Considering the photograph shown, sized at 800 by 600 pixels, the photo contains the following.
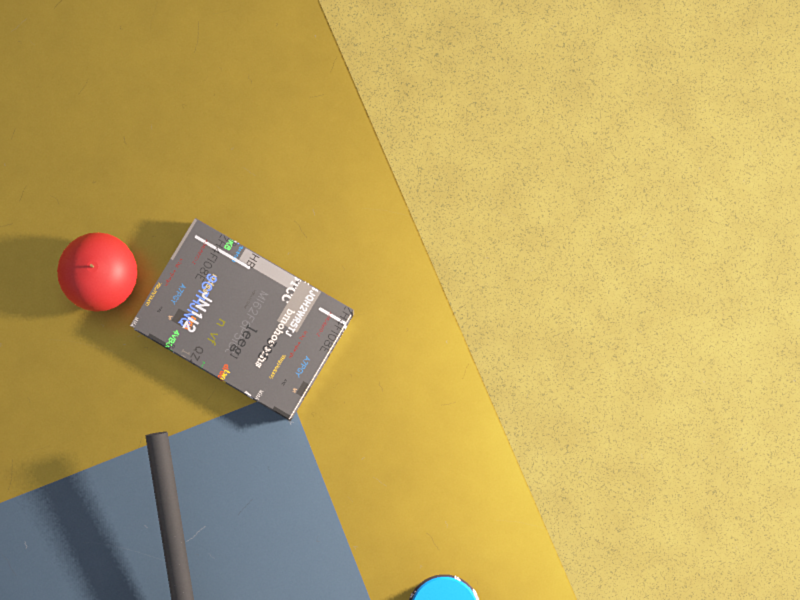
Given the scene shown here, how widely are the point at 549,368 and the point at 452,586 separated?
0.996 metres

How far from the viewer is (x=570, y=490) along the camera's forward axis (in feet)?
10.442

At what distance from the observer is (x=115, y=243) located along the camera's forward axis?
2.352 metres

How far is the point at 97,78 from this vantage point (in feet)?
7.981

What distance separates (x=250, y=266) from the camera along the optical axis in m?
2.372

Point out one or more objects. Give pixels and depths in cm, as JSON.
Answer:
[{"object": "book", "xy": [242, 319], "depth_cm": 236.5}]

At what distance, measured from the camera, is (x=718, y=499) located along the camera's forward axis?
10.437 ft

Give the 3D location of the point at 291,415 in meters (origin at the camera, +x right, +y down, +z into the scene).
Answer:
(-0.108, 0.115, 2.381)

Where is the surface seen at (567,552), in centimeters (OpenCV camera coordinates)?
(22.2, 33.5, 317.2)

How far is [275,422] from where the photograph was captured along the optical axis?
7.826 feet

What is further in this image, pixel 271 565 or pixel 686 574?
pixel 686 574

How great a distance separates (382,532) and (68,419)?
0.333 m

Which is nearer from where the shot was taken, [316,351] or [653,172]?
[316,351]

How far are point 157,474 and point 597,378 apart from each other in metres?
1.024

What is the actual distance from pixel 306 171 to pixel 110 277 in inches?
9.15

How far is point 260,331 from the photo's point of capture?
236.4 centimetres

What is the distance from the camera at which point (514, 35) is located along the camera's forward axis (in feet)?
10.709
